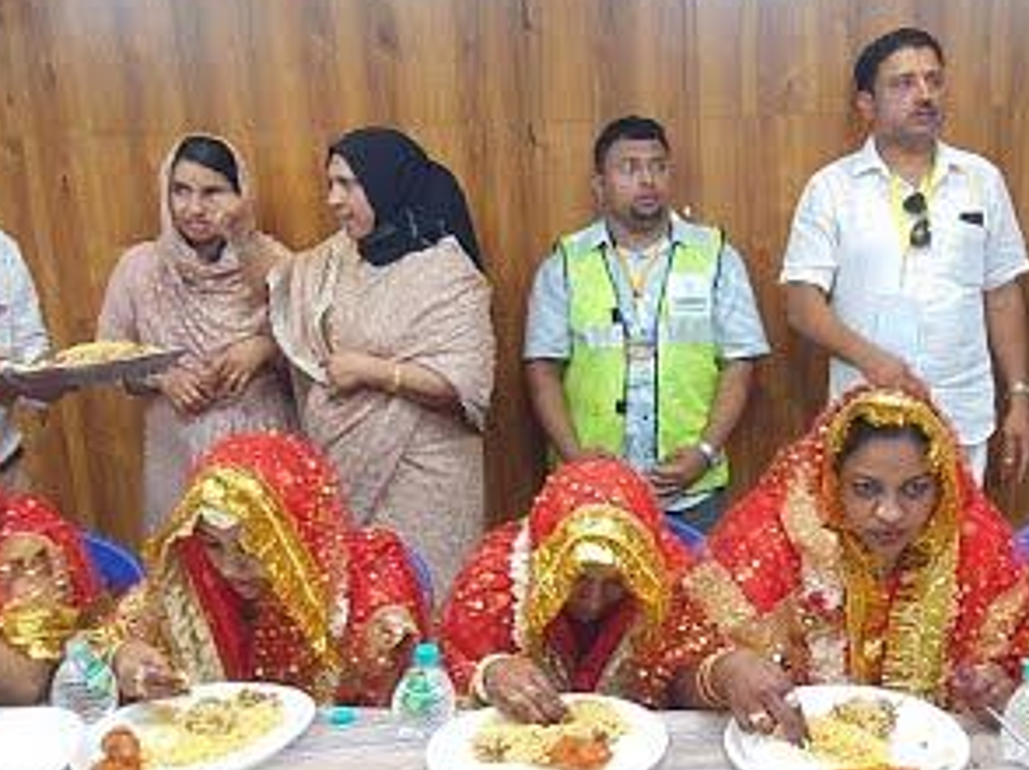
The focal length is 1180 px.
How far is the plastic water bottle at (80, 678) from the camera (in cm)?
217.2
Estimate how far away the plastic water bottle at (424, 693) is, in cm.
212.7
